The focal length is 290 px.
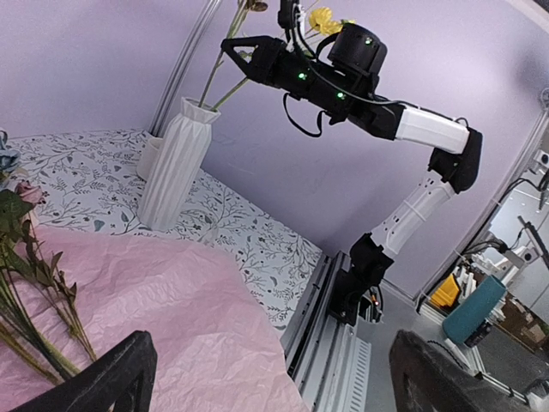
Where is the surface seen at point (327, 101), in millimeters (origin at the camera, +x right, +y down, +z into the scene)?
(72, -132, 363)

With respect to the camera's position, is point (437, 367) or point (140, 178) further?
point (140, 178)

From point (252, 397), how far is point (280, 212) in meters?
0.601

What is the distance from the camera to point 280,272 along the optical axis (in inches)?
23.67

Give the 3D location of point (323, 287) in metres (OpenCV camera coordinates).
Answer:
(0.117, 0.190, 0.633)

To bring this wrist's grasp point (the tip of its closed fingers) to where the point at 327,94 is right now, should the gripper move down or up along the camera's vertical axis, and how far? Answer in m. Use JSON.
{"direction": "up", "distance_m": 0.192}

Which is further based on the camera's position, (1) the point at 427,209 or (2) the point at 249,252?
(2) the point at 249,252

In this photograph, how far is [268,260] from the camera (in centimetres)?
61.5

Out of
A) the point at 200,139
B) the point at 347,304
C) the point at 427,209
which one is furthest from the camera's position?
the point at 347,304

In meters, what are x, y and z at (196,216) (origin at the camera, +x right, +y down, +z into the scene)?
(-0.166, 0.031, 0.625)

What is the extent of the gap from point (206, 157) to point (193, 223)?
0.376 metres

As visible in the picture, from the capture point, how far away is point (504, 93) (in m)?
0.572

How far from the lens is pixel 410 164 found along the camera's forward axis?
717 mm

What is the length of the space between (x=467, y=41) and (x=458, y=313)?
75.4cm

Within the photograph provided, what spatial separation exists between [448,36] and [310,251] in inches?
27.36

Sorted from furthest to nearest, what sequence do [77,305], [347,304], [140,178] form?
[140,178] → [347,304] → [77,305]

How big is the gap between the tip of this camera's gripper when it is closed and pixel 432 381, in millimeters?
54

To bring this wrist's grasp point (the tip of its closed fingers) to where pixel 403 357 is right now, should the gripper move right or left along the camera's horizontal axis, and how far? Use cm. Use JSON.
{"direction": "right", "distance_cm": 4.4}

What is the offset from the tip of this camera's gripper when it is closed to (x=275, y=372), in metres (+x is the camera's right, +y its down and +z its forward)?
(0.005, 0.184, 0.268)

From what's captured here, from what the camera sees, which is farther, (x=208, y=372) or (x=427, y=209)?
(x=427, y=209)

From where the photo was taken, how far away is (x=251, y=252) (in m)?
0.614

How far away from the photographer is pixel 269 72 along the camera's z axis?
358mm

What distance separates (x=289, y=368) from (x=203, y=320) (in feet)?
0.480

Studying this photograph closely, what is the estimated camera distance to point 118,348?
0.248 ft

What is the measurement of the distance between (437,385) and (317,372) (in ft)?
1.321

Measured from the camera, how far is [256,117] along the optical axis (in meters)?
0.832

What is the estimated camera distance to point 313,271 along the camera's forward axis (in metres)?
0.675
